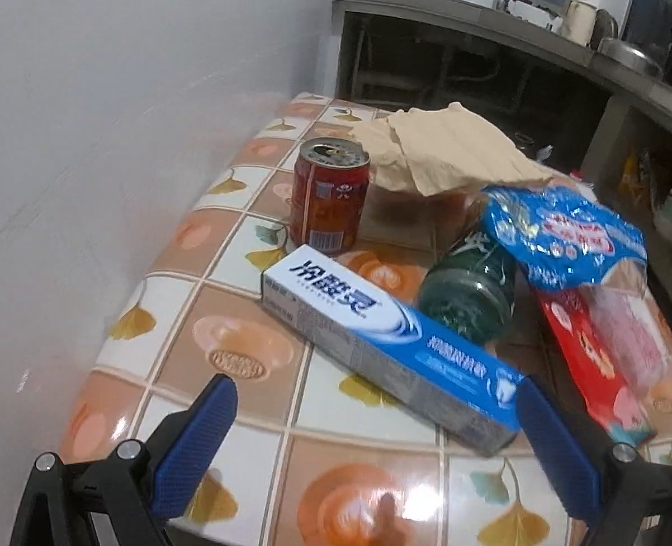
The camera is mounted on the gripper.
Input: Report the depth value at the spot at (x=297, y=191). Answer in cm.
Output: It's about 28.0 cm away.
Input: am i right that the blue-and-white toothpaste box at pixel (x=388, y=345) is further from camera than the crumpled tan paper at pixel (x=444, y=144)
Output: No
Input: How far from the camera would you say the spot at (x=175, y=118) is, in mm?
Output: Depth: 295 mm.
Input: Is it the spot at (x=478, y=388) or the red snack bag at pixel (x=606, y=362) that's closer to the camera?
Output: It looks like the spot at (x=478, y=388) is nearer.
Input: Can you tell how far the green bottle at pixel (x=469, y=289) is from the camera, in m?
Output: It's about 0.212 m away.
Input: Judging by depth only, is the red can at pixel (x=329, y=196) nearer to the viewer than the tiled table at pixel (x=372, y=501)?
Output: No
